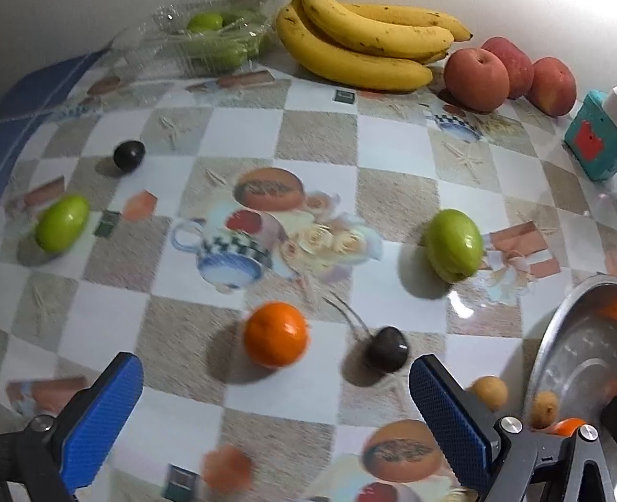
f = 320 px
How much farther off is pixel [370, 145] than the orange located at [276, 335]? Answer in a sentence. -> The depth of pixel [370, 145] exceeds that of the orange located at [276, 335] by 98 mm.
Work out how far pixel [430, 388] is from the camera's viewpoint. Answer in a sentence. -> From the look of it, pixel [430, 388] is 93 mm from the camera.
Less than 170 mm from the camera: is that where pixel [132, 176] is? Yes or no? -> no
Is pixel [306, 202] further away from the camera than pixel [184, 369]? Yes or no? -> yes
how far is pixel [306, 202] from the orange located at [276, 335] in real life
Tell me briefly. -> Straight-line distance, the orange located at [276, 335] to pixel [306, 202]: 109 mm.
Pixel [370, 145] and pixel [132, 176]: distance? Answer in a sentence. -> Measured in 3D, the distance from pixel [370, 145] to pixel [132, 176] is 207 mm.
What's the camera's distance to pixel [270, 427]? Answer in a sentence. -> Pixel [270, 427] is at a depth of 166 mm.
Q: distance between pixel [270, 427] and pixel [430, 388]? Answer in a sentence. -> The actual distance between pixel [270, 427] and pixel [430, 388] is close to 112 mm.
